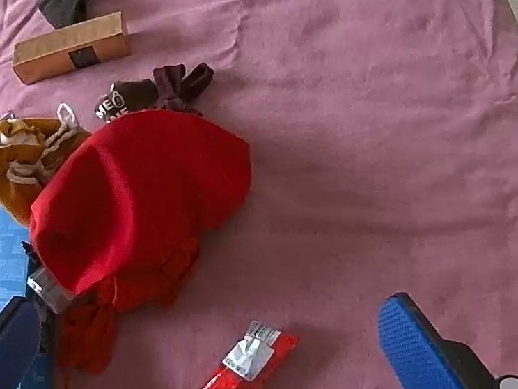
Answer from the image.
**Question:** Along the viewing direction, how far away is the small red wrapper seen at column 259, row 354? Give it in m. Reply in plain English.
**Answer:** The estimated depth of the small red wrapper seen at column 259, row 354 from the camera is 0.270 m.

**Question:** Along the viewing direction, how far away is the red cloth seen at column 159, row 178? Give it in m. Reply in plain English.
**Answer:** The estimated depth of the red cloth seen at column 159, row 178 from the camera is 0.273 m.

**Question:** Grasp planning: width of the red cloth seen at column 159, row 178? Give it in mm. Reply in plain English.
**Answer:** The breadth of the red cloth seen at column 159, row 178 is about 93 mm.

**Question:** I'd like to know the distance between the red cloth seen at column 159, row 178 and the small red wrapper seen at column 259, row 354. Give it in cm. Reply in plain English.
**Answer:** Going straight from the red cloth seen at column 159, row 178 to the small red wrapper seen at column 259, row 354 covers 13.6 cm.

